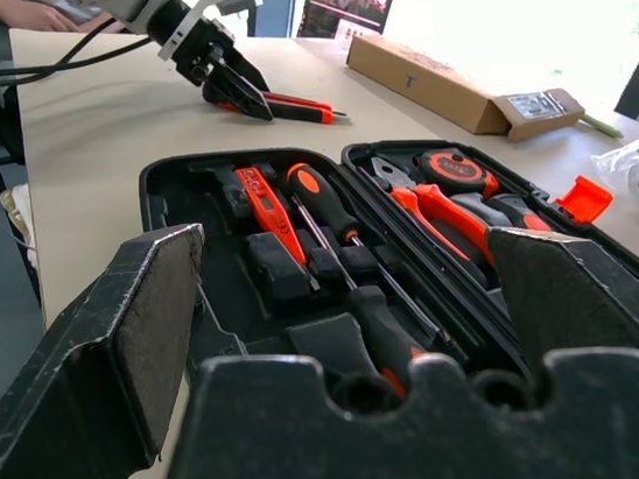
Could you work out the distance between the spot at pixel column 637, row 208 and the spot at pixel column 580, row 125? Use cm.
Straight line: 26.0 cm.
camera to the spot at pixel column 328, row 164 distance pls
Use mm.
Looks like 345 mm.
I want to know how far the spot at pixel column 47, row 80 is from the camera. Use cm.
I'd say 44.1 cm.
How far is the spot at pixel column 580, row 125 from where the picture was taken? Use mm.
663 mm from the camera.
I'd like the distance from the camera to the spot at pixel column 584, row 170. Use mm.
The spot at pixel column 584, row 170 sits about 516 mm away.
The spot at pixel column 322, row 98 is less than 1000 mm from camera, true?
Yes.
